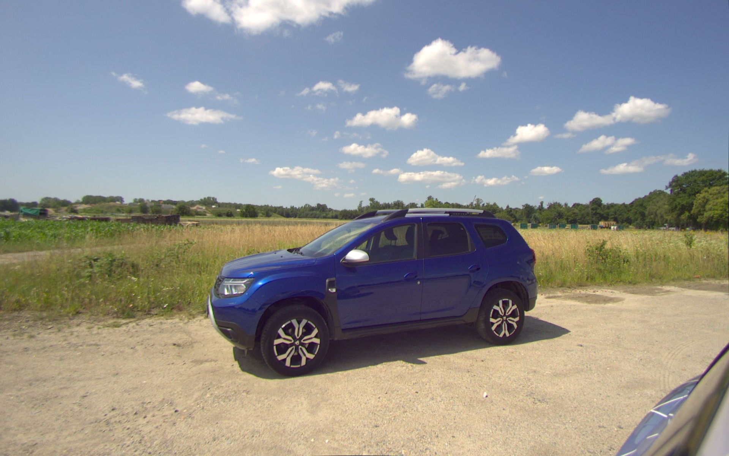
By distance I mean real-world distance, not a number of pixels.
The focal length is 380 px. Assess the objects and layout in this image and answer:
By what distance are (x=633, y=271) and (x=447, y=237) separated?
7865mm

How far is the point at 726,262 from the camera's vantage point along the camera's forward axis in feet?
40.1

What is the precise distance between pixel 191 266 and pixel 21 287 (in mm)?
2671

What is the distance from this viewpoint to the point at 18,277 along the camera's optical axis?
673 centimetres

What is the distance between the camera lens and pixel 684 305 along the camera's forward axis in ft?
23.6

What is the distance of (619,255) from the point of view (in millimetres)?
11520

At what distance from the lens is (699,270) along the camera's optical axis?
451 inches

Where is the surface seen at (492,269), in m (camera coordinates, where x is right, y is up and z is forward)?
(1.64, -0.55, 4.65)

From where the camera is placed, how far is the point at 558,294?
8321 millimetres

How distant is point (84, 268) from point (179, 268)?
5.68ft

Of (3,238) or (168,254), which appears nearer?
(168,254)

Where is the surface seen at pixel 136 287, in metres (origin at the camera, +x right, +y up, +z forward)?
(-4.08, -1.12, 6.88)

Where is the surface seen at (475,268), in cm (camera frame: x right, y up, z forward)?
(142, -53, 460)

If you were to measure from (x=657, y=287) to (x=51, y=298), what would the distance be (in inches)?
504

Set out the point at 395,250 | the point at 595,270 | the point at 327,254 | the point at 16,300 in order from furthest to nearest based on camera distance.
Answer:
the point at 595,270 > the point at 16,300 > the point at 395,250 > the point at 327,254

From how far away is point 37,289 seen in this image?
21.6 ft

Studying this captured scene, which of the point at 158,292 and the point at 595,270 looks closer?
the point at 158,292

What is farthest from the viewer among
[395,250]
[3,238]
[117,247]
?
[3,238]

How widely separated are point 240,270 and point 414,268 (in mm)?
1899

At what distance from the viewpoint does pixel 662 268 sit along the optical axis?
1117 centimetres

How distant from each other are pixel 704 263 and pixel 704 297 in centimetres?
532

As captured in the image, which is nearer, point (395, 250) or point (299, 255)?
point (299, 255)

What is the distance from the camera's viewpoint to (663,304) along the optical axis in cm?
739
